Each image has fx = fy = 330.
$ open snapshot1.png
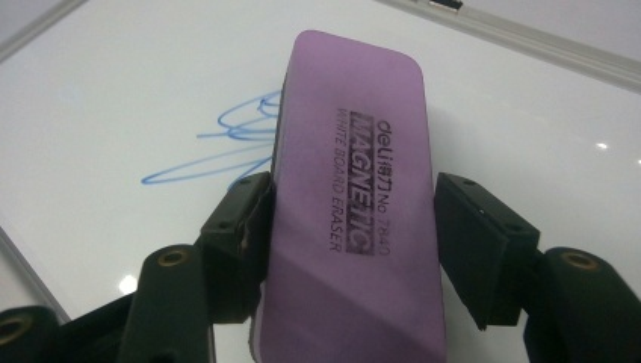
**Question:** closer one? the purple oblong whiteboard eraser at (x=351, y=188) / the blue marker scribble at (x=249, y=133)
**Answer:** purple oblong whiteboard eraser

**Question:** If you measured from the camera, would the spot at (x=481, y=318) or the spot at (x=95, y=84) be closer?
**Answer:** spot at (x=481, y=318)

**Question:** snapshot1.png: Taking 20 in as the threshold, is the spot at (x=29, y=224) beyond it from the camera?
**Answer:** no

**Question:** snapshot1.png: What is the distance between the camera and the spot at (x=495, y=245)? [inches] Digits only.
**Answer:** 2.7

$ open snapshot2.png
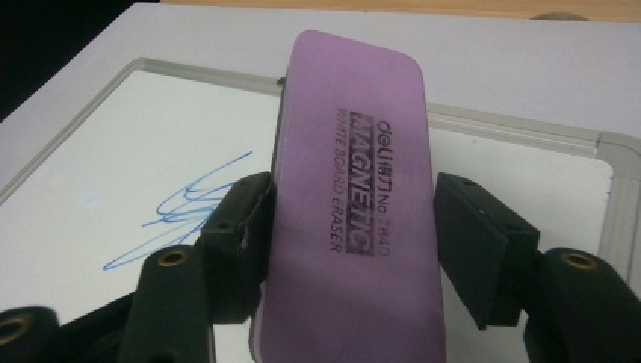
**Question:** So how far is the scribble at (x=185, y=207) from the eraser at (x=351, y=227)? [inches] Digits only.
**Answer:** 6.8

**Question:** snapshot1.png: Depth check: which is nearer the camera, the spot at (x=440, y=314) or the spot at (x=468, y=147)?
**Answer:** spot at (x=440, y=314)

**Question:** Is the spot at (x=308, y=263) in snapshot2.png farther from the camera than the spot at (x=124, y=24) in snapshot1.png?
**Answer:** no

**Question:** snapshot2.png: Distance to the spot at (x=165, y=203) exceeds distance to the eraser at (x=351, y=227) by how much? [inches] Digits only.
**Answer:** 5.9

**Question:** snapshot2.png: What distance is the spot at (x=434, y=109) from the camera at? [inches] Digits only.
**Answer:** 8.1

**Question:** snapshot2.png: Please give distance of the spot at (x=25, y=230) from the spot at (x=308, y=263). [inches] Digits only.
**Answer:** 12.2

